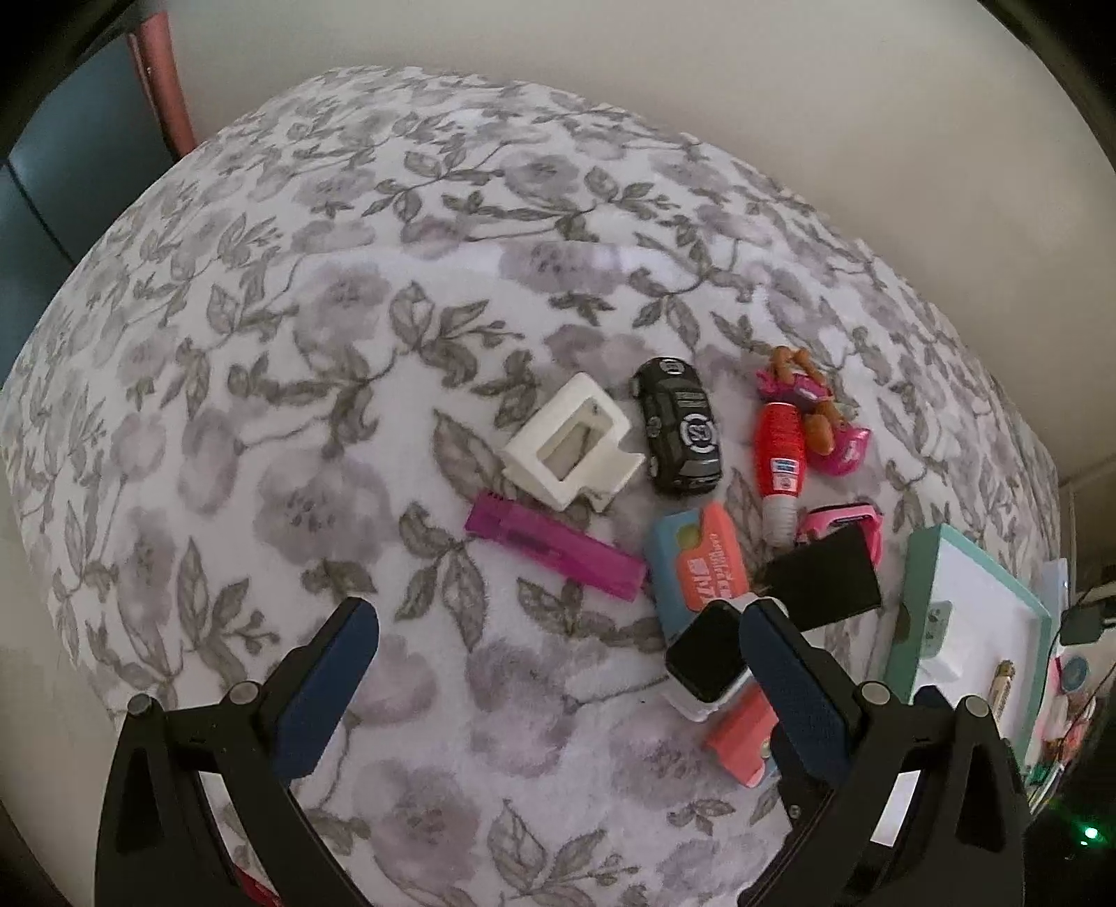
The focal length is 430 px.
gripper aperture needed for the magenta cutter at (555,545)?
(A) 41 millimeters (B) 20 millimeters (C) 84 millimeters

B

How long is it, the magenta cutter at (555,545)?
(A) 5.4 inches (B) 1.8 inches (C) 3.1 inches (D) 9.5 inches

C

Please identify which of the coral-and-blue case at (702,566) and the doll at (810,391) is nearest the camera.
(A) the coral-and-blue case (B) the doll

A

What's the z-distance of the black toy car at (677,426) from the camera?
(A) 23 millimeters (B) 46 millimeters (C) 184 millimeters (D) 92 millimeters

C

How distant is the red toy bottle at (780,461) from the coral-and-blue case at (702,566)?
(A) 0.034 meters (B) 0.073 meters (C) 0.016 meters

B

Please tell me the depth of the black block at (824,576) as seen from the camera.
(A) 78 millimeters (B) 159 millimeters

B

